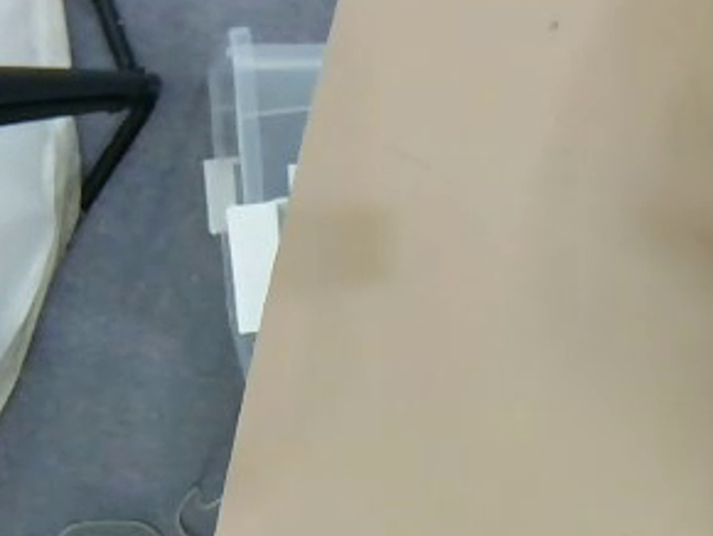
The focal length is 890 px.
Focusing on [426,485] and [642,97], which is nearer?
[642,97]

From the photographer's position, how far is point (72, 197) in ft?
3.722

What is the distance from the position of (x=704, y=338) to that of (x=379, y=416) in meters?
0.133

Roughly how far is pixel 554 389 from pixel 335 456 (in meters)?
0.090

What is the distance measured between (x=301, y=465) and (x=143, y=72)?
0.773 m

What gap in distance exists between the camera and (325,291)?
33.4 cm

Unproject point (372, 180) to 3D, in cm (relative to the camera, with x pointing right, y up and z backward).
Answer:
(0.6, 3.2, -32.6)

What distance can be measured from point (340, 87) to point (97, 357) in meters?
0.947

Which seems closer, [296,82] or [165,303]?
[296,82]

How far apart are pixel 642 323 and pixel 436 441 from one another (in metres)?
0.094

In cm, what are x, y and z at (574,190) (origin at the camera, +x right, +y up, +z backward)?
(8.1, 3.0, -32.5)

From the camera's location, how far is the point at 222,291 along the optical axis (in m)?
1.164

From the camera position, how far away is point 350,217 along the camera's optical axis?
328 millimetres

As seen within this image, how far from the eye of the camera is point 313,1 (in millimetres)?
1087

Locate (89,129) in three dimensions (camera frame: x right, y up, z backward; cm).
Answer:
(-34.7, 18.4, -112.2)

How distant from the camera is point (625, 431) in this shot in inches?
13.57

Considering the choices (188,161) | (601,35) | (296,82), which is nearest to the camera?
(601,35)

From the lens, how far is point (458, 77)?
0.317 m

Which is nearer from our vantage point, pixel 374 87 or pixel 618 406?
pixel 374 87

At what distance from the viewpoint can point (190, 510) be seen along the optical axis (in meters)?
1.224

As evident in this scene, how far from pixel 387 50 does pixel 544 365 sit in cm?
13.4

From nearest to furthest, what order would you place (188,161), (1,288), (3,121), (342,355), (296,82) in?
(342,355) → (3,121) → (296,82) → (1,288) → (188,161)

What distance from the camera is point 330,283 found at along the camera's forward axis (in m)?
0.333
